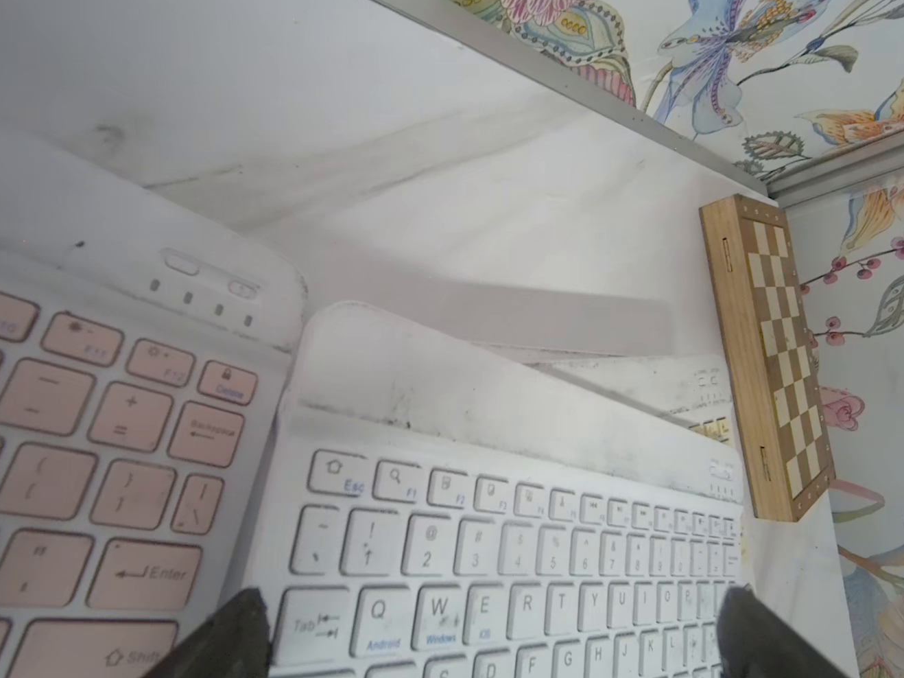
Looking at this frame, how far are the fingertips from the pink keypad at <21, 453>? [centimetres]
11.1 cm
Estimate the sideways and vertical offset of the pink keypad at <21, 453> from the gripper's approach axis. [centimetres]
10.7 cm to the left, 2.3 cm up
